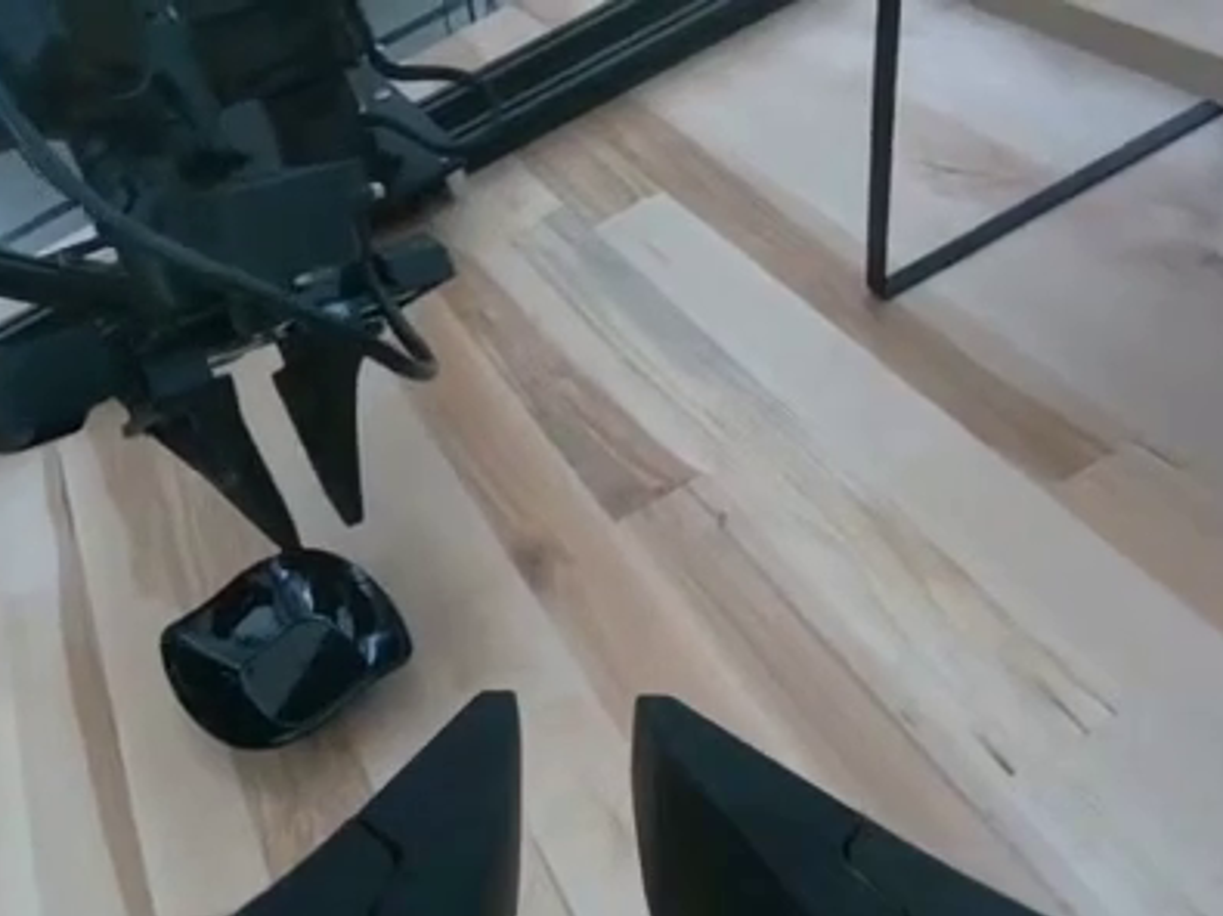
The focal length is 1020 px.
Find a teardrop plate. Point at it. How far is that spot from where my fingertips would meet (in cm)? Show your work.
Where the fingertips would meet: at (578, 732), depth ≈ 10.9 cm
Teardrop plate: at (286, 654), depth ≈ 37.7 cm
Forward = object depth - fingertip depth = 37.7 - 10.9 = 26.8 cm
Right of the fingertips ≈ -8.3 cm
Down from the fingertips ≈ 1.7 cm
Total distance = √(forward² + right² + down²) = √(26.8² + (-8.3)² + 1.7²) = 28.1 cm
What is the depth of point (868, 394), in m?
0.409
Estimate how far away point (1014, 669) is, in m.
0.323
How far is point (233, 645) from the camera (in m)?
0.383
